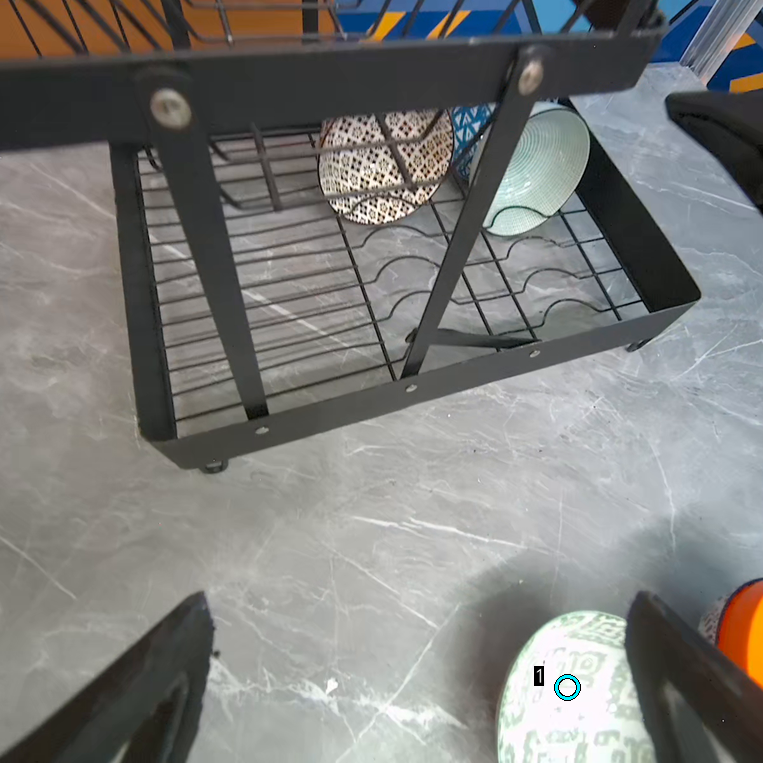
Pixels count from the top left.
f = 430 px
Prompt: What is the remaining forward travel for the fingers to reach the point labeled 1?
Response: 10.0 cm

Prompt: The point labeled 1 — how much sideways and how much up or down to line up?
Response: 9.6 cm to the right, then 20.7 cm down

